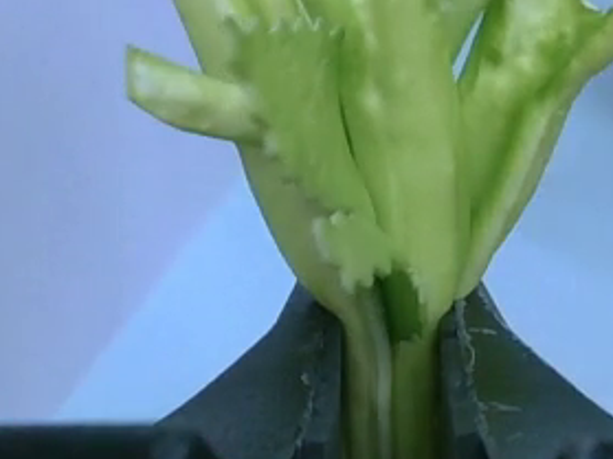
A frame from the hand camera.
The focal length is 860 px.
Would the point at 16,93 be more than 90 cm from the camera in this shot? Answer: no
